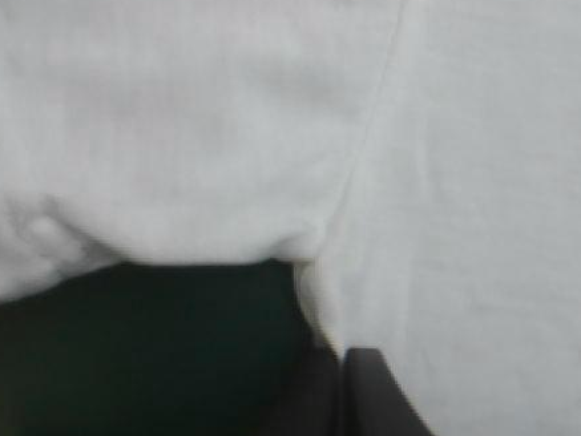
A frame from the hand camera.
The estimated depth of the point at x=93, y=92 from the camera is 118mm.
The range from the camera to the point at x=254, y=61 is 120mm.
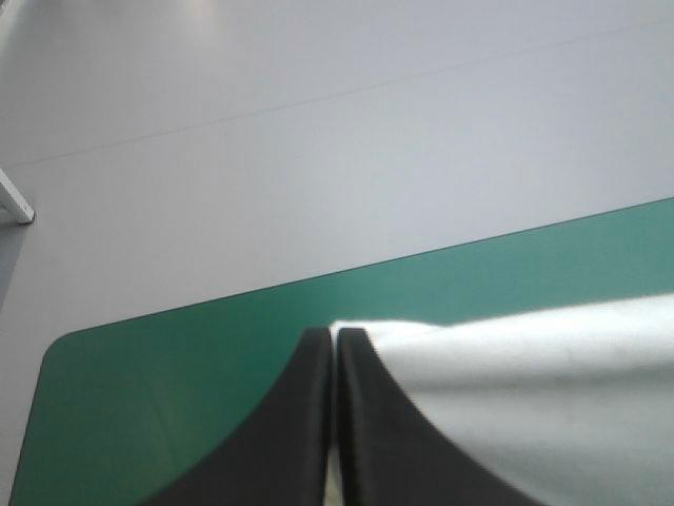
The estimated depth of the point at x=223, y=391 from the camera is 555mm.
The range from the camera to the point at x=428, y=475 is 64mm.
